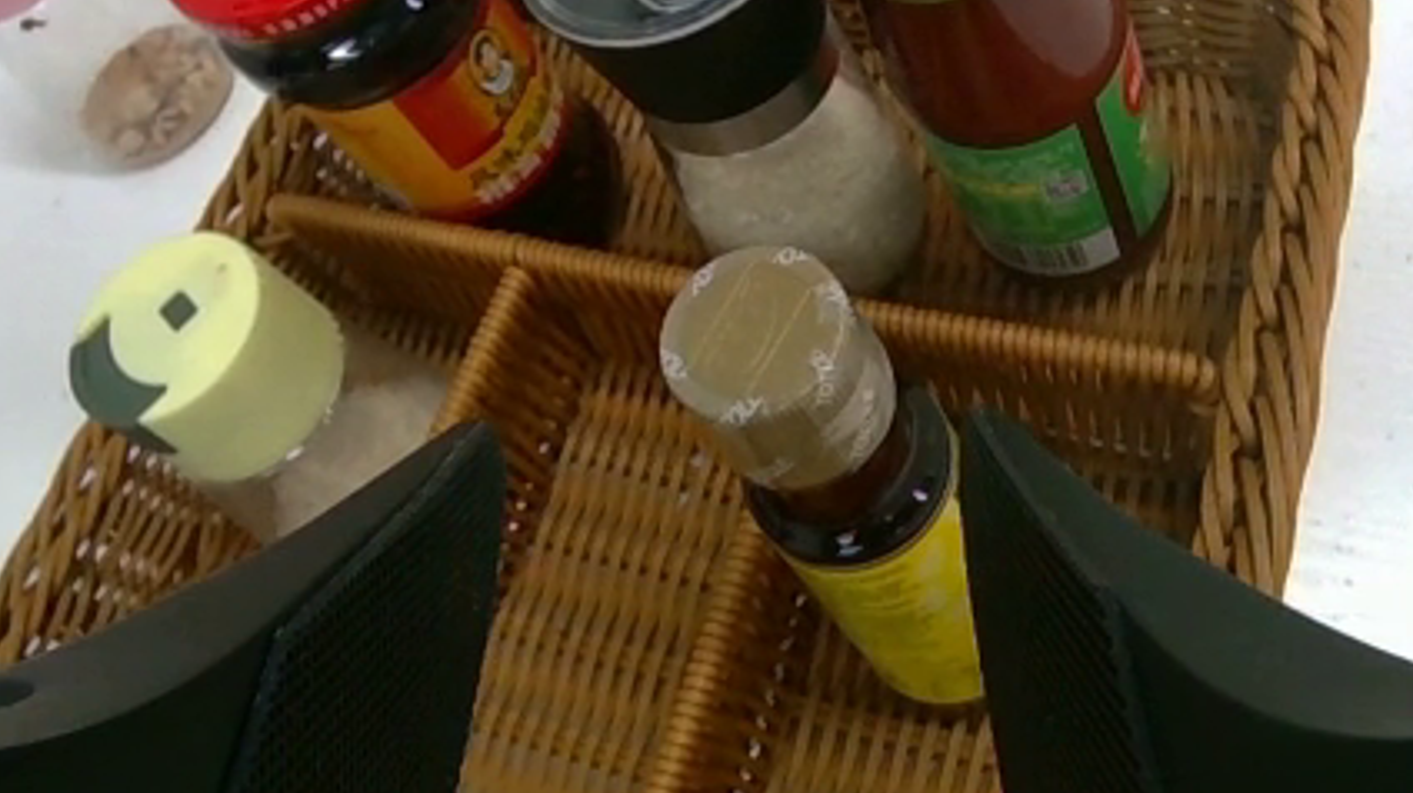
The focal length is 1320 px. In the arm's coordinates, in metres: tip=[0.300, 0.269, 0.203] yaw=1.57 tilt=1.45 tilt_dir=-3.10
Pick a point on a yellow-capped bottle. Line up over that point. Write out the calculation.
Yellow-capped bottle: at (844, 454)
Spot straight below the gripper: (997, 774)
Gap right in the picture ~ 0.003 m
Gap up in the picture ~ 0.016 m
Picture right, in the arm's axes = (cos(yaw), sin(yaw)) = (cos(1.57), sin(1.57)) = (0.001, 1.000)
Picture up, in the arm's axes = (-sin(yaw), cos(yaw)) = (-1.000, 0.001)
Move = gap right * picture right + gap up * picture up = 0.003 * (0.001, 1.000) + 0.016 * (-1.000, 0.001) = (-0.016, 0.003) m
Goal = tip + move = (0.300, 0.269) + (-0.016, 0.003) = (0.284, 0.272) m
Distance to move = sqrt((-0.016)**2 + 0.003**2) = 0.016 m
Lined up before moving (within 0.02 m)? 0.016 < 0.02, so yes
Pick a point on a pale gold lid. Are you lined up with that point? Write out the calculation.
Pale gold lid: at (778, 364)
Spot straight below the gripper: (997, 774)
Gap right in the picture ~ -0.001 m
Gap up in the picture ~ 0.022 m
Picture right, in the arm's axes = (cos(yaw), sin(yaw)) = (cos(1.57), sin(1.57)) = (0.001, 1.000)
Picture up, in the arm's axes = (-sin(yaw), cos(yaw)) = (-1.000, 0.001)
Move = gap right * picture right + gap up * picture up = -0.001 * (0.001, 1.000) + 0.022 * (-1.000, 0.001) = (-0.022, -0.001) m
Goal = tip + move = (0.300, 0.269) + (-0.022, -0.001) = (0.278, 0.268) m
Distance to move = sqrt((-0.022)**2 + (-0.001)**2) = 0.022 m
Lined up (within 0.02 m)? 0.022 >= 0.02, so no
